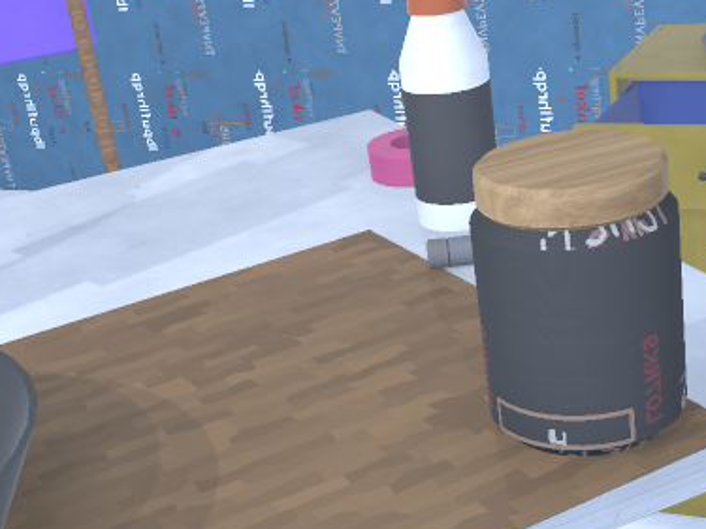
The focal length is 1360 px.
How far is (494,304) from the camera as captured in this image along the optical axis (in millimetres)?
481

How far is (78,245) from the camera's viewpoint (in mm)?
785

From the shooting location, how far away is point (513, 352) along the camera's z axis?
481mm

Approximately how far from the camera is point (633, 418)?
47.9 centimetres

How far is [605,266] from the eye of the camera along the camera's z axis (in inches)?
17.93

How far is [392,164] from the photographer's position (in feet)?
2.62

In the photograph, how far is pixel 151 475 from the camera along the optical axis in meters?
0.53

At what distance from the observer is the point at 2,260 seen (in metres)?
0.78

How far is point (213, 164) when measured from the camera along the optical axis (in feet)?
2.94
